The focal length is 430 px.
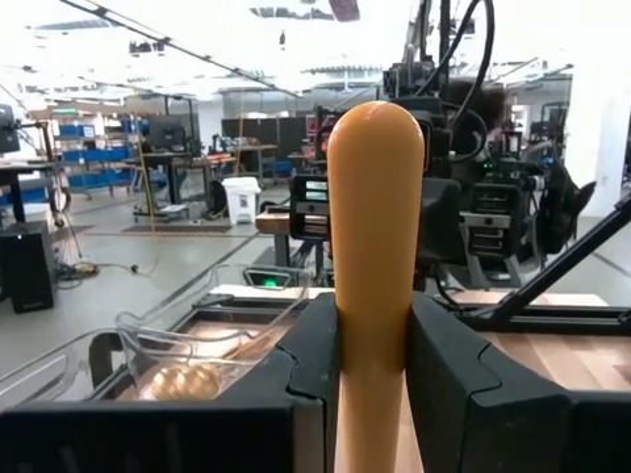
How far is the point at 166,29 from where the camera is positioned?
504.0 cm

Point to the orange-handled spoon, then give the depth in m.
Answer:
(373,264), 0.086 m

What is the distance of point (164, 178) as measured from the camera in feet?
18.455

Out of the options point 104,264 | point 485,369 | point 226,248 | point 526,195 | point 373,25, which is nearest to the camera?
point 485,369

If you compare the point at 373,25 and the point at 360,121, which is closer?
the point at 360,121

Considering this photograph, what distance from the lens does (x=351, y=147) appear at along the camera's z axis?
7.9 cm

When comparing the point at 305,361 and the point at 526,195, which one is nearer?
the point at 305,361

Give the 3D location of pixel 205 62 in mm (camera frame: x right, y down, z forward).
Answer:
(-1359, -2164, 5327)

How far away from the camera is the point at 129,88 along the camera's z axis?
539.2 cm

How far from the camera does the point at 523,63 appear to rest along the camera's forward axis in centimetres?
474.0

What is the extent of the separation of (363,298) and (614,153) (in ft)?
18.330

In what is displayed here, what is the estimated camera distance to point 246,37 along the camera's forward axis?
516.1cm

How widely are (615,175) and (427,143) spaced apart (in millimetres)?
5378

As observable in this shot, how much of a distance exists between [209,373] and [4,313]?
3276 millimetres

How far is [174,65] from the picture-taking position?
5334mm

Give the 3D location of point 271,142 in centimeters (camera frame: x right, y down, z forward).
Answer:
(-56.5, -121.8, 554.8)

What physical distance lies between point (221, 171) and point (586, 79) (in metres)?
4.440

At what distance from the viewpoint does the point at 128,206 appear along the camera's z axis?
5.741 m
